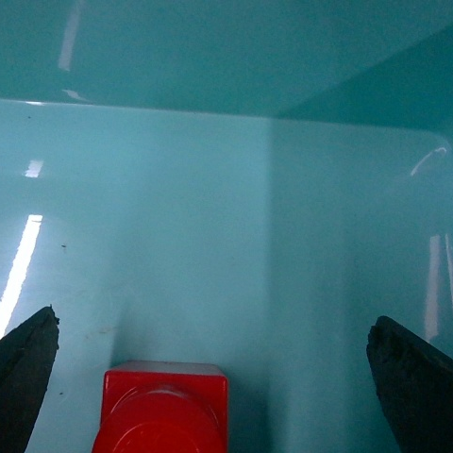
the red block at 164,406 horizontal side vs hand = Left.
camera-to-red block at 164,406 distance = 7.6 cm.
